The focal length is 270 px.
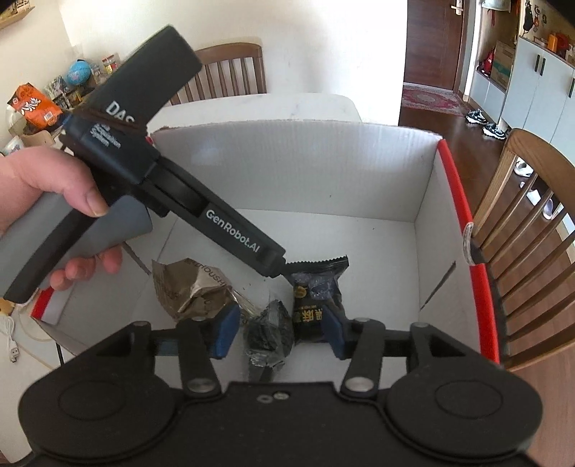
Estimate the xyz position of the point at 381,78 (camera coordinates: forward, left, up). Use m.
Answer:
(0.962, -0.440, 0.737)

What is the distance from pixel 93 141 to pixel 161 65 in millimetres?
51

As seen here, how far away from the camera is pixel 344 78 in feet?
3.274

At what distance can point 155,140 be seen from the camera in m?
0.239

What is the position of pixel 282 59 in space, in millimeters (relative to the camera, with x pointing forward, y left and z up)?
(959, -1, 805)

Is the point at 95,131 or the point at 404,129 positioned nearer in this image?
the point at 95,131

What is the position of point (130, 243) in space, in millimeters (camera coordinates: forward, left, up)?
(230, 148, 1)

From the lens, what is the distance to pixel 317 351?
0.654 ft

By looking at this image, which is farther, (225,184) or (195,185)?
(225,184)

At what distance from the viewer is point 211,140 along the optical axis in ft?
0.765

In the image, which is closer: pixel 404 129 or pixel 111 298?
pixel 404 129

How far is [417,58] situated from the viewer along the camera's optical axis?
1.976 m

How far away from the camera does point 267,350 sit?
6.45 inches

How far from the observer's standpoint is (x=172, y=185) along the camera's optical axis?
0.386 ft

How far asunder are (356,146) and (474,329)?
0.167 metres

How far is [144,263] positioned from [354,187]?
0.739 feet

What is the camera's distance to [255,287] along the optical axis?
241 millimetres

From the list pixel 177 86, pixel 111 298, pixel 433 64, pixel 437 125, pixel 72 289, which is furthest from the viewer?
pixel 433 64

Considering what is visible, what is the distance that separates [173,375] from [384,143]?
0.266 metres

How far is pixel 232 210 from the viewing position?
0.430 feet

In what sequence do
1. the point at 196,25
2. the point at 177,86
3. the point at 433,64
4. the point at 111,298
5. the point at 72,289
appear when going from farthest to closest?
the point at 433,64, the point at 196,25, the point at 111,298, the point at 72,289, the point at 177,86

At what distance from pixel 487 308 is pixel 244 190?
9.58 inches

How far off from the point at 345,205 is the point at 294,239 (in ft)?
0.207
